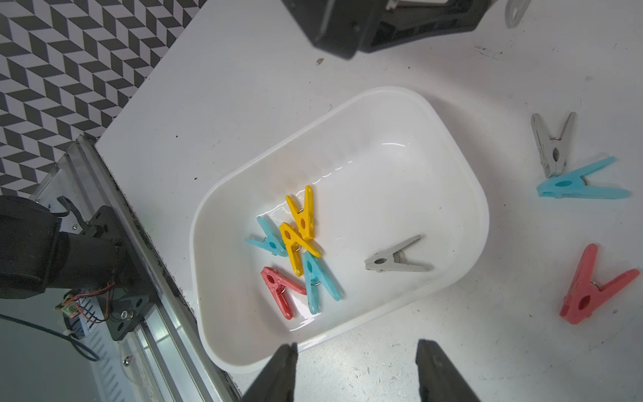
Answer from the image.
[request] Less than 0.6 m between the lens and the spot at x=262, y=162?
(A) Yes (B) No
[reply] (A) Yes
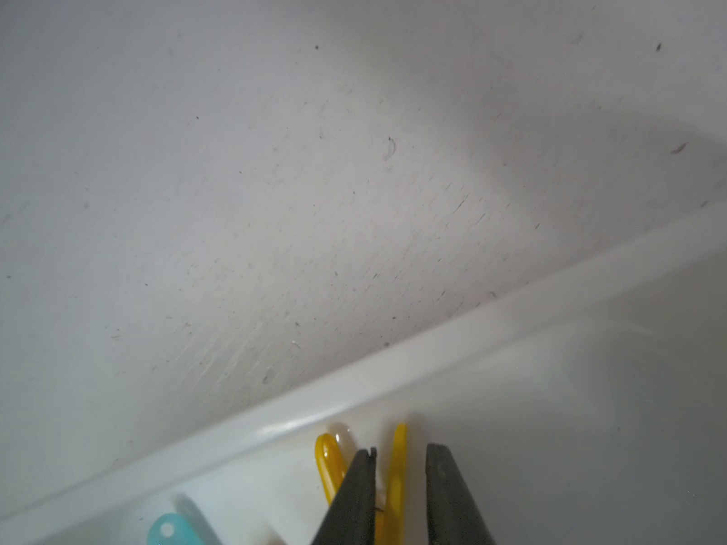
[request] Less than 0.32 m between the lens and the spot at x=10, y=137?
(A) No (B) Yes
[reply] (B) Yes
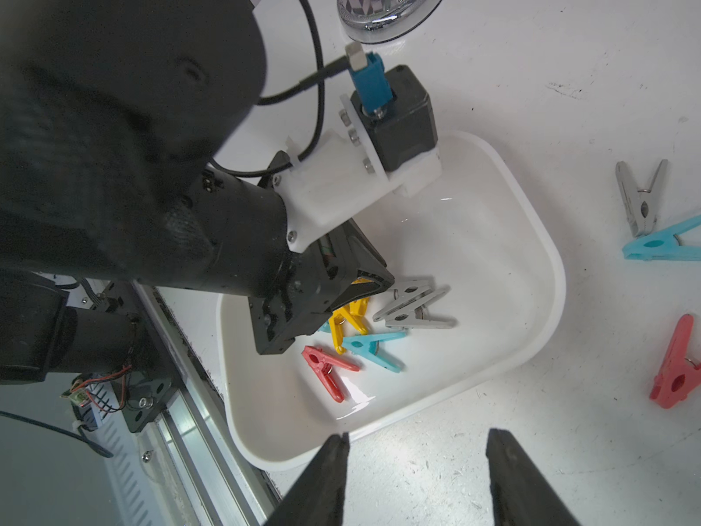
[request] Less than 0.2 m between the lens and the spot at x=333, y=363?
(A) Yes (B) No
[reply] (B) No
